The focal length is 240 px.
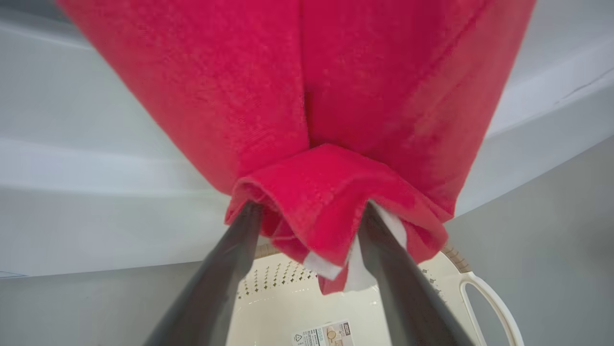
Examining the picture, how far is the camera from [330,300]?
1.049 feet

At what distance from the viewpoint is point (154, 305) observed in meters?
0.290

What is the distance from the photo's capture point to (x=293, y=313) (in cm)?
30.5

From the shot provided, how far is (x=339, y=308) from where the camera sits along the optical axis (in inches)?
12.51

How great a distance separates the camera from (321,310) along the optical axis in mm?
313

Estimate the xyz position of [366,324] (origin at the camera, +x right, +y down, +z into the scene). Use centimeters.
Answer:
(8.2, 20.9, 31.2)

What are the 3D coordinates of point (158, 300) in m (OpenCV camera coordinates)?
(-0.186, 0.168, 0.292)

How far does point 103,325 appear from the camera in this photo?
0.271m

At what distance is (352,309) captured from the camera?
0.320 metres

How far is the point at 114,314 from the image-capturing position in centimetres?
27.8

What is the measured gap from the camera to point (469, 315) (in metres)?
0.210
